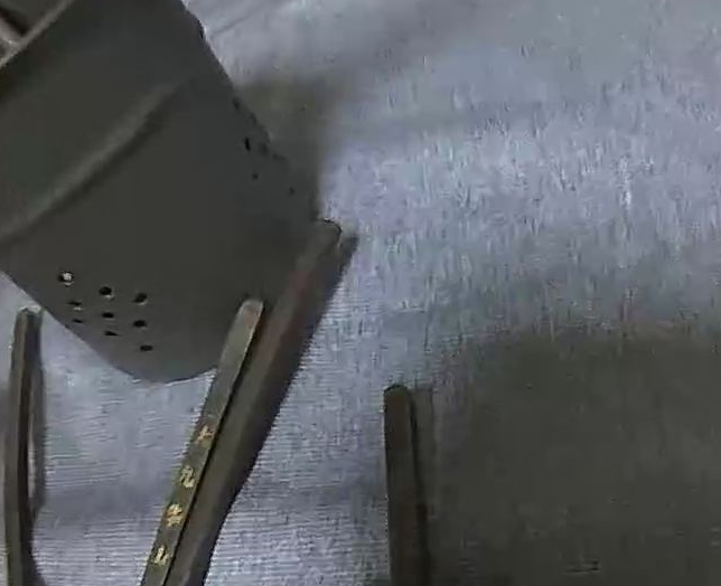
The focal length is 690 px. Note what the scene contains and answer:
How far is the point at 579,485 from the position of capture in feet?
0.431

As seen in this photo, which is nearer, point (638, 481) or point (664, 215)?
point (638, 481)

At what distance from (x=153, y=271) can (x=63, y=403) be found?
7.5 centimetres

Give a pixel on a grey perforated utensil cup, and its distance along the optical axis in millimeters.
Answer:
[86,181], 132 millimeters

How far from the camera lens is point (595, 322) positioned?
0.498 ft

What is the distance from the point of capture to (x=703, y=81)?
0.186 metres

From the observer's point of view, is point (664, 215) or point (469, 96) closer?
point (664, 215)

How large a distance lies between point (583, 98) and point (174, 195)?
0.123m

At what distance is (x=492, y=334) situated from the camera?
159 mm

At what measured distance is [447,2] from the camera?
252 millimetres

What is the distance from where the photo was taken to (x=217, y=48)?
0.292 m

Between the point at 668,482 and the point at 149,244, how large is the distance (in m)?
0.122

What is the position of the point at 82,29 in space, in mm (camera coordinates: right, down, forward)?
(-52, -51, 116)

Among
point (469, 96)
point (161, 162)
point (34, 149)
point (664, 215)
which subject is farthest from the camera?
point (469, 96)

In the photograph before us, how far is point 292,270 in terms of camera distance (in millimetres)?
182

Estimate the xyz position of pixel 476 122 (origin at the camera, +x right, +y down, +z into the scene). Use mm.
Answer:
(34, -53, 204)

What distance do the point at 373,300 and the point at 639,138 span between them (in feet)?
0.287

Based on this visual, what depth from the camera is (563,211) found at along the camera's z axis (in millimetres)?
173
